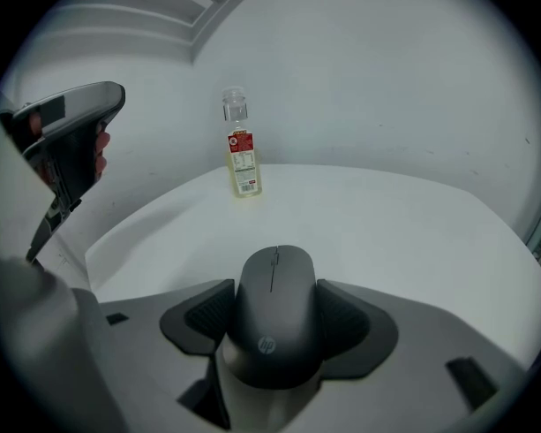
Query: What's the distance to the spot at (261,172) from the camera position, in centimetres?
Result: ~44.7 cm.
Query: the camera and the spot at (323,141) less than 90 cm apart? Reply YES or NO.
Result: YES.
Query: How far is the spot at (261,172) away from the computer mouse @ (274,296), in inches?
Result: ~16.7 in.
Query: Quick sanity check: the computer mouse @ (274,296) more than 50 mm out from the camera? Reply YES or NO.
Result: YES.
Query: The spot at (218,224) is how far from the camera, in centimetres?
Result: ~20.9 cm.
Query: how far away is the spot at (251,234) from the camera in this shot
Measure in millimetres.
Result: ~181 mm.
